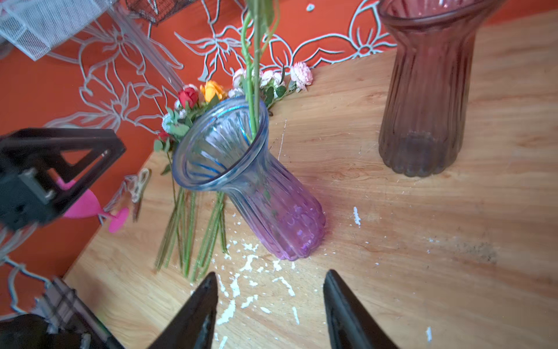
How far are the tips of the gripper jaws from the vase @ x=237, y=171?
(A) 3.0in (B) 6.0in
Answer:
A
